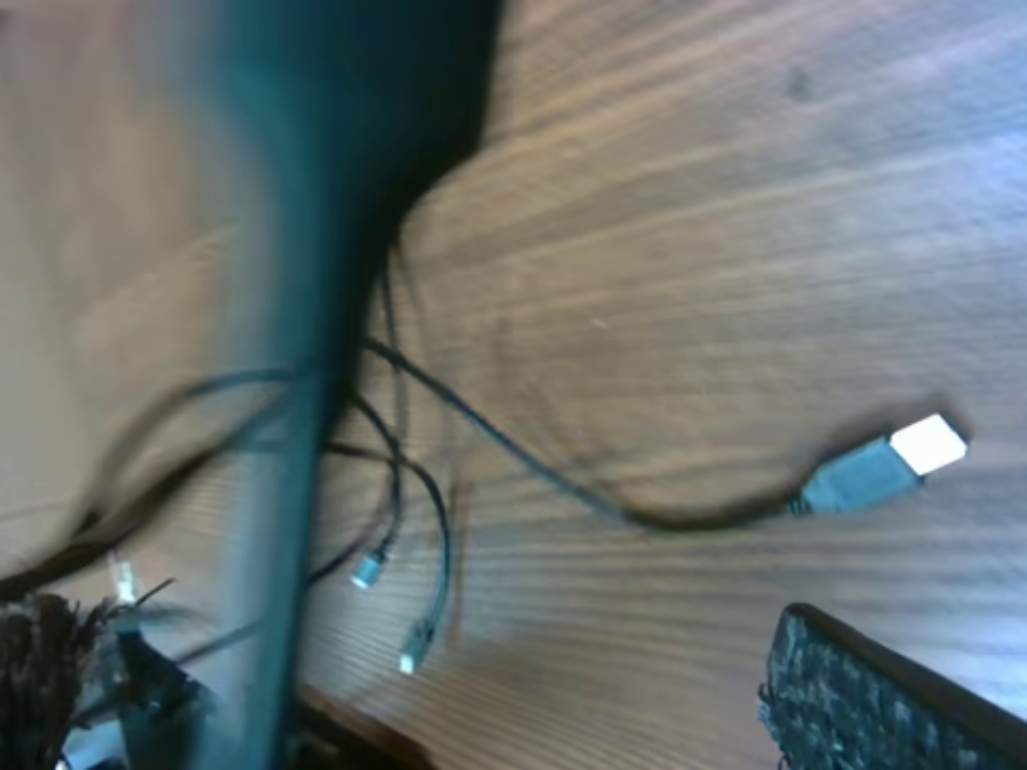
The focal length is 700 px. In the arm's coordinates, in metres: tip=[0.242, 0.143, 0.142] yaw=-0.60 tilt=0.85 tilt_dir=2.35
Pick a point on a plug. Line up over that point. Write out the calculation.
Plug: at (880, 469)
Where the gripper would land: (851, 406)
Error right in the picture: about 0.010 m
Error up in the picture: about -0.016 m
Picture right, in the arm's axes = (cos(yaw), sin(yaw)) = (cos(-0.60), sin(-0.60)) = (0.825, -0.565)
Picture up, in the arm's axes = (-sin(yaw), cos(yaw)) = (0.565, 0.825)
Move = error right * picture right + error up * picture up = 0.010 * (0.825, -0.565) + (-0.016) * (0.565, 0.825) = (-0.001, -0.019) m
New position = tip + move = (0.242, 0.143) + (-0.001, -0.019) = (0.241, 0.124) m
Length of the move = sqrt((-0.001)^2 + (-0.019)^2) = 0.019 m
Lined up before the move (within 0.02 m)? 0.019 < 0.02, so yes
